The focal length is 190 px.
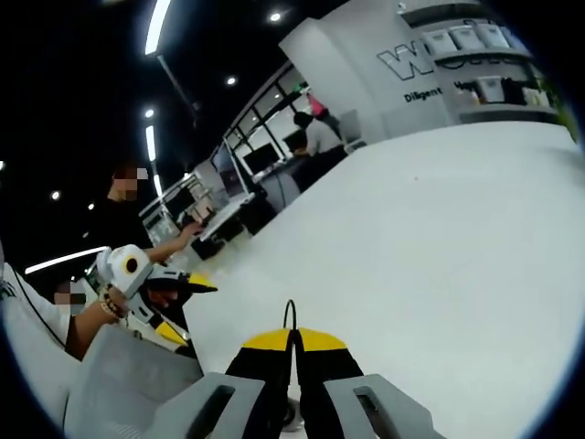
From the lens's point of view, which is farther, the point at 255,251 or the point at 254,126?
the point at 254,126

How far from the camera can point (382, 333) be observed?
17.2 centimetres

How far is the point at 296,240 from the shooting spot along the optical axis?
47.2 centimetres

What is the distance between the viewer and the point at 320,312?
24.8 cm

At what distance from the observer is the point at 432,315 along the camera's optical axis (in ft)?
0.498

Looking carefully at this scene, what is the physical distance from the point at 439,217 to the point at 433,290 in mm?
148

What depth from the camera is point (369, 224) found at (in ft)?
1.179

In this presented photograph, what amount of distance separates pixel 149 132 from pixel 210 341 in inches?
129.36

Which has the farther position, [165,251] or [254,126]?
[254,126]

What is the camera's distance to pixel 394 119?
0.926 m

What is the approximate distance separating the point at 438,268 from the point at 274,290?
0.274 m

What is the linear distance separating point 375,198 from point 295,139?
3276 mm

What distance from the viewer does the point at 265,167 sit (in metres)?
2.759

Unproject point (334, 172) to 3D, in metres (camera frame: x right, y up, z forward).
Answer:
(0.180, 0.276, 0.847)

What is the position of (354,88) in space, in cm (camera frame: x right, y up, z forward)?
(69.3, 168.8, 172.3)

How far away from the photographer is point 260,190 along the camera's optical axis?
2.618 feet

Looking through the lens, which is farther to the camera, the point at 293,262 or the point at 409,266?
the point at 293,262

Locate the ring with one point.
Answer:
(290, 316)
